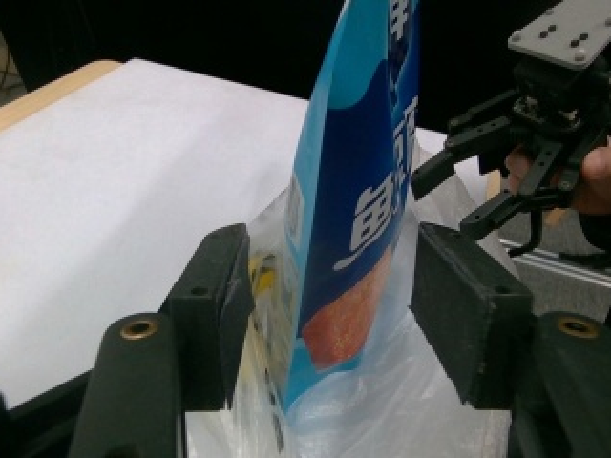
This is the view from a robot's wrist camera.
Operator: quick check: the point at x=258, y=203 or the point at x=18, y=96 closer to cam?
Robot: Looking at the point at x=258, y=203 and the point at x=18, y=96, what sits nearer the lens is the point at x=258, y=203.
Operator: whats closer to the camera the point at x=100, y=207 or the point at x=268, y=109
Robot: Checking the point at x=100, y=207 against the point at x=268, y=109, the one with less depth is the point at x=100, y=207.
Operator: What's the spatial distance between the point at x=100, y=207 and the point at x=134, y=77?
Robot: Between the point at x=100, y=207 and the point at x=134, y=77, the distance is 10.2 in.
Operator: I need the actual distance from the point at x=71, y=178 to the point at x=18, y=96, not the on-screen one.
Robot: A straight line from the point at x=71, y=178 to the point at x=18, y=96 would be 65.0 in long.
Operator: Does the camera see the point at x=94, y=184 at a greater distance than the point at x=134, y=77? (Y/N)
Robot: N
